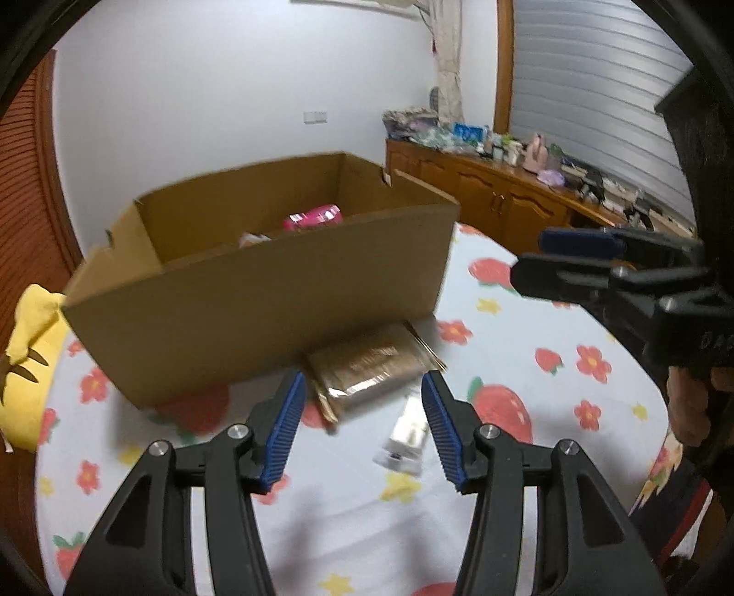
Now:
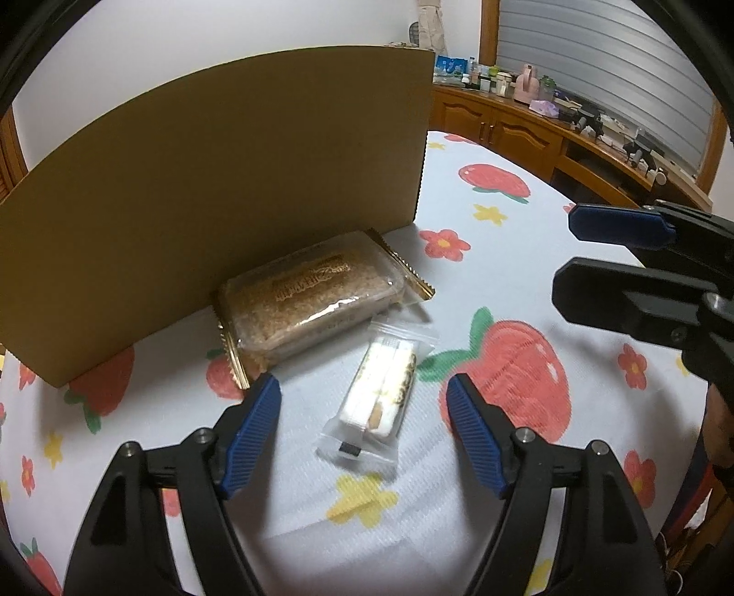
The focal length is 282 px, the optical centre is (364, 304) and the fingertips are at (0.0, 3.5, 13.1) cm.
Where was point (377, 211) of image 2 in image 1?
[411, 309]
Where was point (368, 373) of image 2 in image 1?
[406, 414]
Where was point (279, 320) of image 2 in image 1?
[352, 379]
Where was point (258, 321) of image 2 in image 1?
[338, 380]
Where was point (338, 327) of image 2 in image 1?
[388, 386]
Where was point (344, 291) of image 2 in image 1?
[392, 364]
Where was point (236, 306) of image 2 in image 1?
[322, 369]
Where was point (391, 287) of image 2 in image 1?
[420, 363]
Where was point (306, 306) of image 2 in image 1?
[369, 372]
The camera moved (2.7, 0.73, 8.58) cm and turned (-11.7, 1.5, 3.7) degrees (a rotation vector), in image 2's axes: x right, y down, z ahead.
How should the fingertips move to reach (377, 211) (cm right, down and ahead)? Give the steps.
In image 1: (411, 309)
Lens distortion: too large to triangulate
Depth ≈ 16.6 cm
Right of the camera ≈ 0.8 cm
Down from the camera ≈ -5.7 cm
From the fingertips = (right, down, depth) − fingertips = (0.8, -5.7, 16.6) − (0.0, 3.5, 13.1) = (0.8, -9.2, 3.5) cm
If I closed now, would that point be between the fingertips? no
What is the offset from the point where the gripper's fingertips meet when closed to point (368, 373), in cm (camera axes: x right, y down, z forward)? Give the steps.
In image 1: (406, 414)
Lens distortion: too large to triangulate
Depth ≈ 11.3 cm
Right of the camera = (x − centre x) × depth ÷ focal length = (368 − 364) × 11.3 ÷ 282 = 0.2 cm
Down from the camera = (y − centre y) × depth ÷ focal length = (373 − 304) × 11.3 ÷ 282 = 2.8 cm
From the fingertips = (right, down, depth) − fingertips = (0.2, 2.8, 11.3) − (0.0, 3.5, 13.1) = (0.2, -0.7, -1.8) cm
If I closed now, would that point be between the fingertips? maybe
